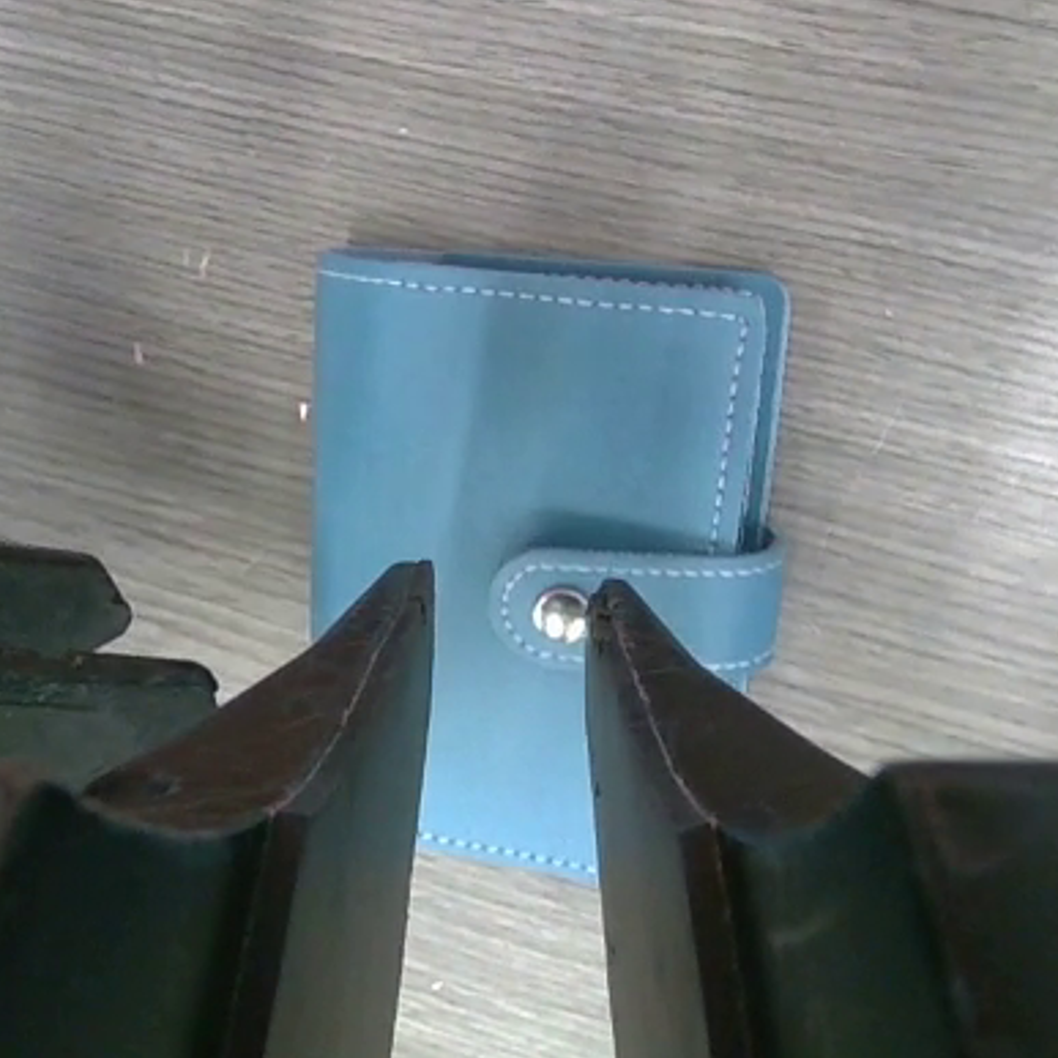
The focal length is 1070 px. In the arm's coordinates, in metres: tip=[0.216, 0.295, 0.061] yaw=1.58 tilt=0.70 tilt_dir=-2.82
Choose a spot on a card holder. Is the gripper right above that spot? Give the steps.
Card holder: at (548, 430)
Spot straight below the gripper: (542, 553)
Gap right in the picture ≈ 0.000 m
Gap up in the picture ≈ 0.019 m
Picture right, in the arm's axes = (cos(yaw), sin(yaw)) = (cos(1.58), sin(1.58)) = (-0.009, 1.000)
Picture up, in the arm's axes = (-sin(yaw), cos(yaw)) = (-1.000, -0.009)
Move = gap right × picture right + gap up × picture up = 0.000 × (-0.009, 1.000) + 0.019 × (-1.000, -0.009) = (-0.019, 0.000) m
Goal = tip + move = (0.216, 0.295) + (-0.019, 0.000) = (0.197, 0.295) m
Length of the move = √((-0.019)² + 0.000²) = 0.019 m
Lined up (within 0.02 m)? 0.019 < 0.02, so yes
